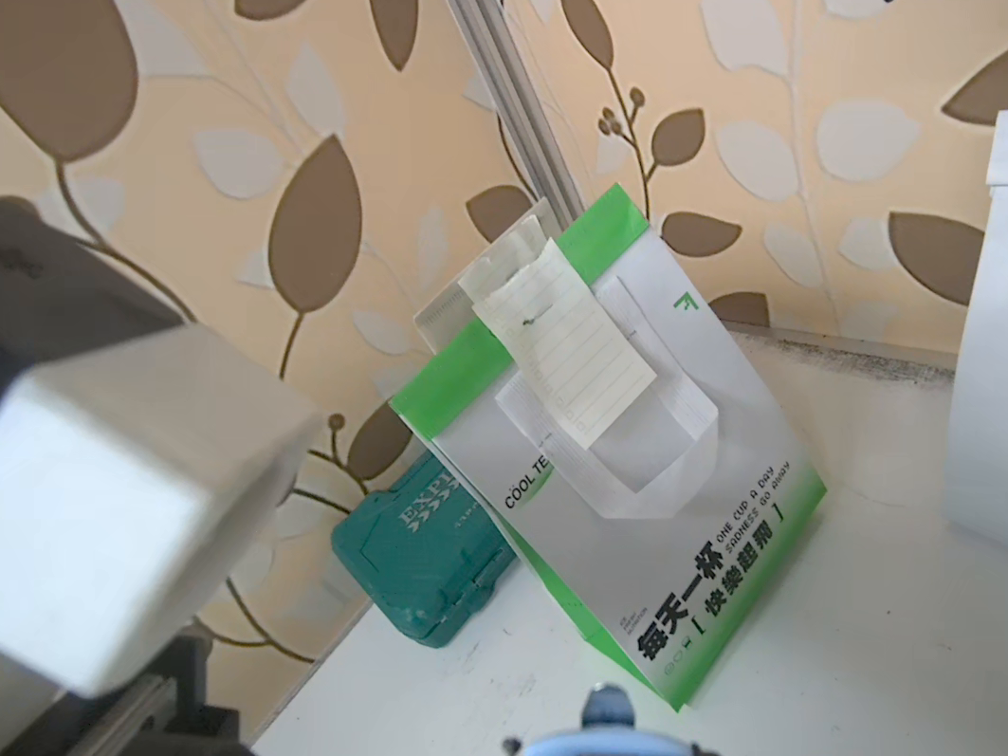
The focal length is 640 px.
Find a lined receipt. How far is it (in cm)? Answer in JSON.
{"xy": [583, 369], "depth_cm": 40.2}
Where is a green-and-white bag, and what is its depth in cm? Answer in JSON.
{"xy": [621, 440], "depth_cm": 41.2}
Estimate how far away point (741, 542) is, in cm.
45.9
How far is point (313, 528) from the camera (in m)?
0.661
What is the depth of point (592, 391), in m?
0.403
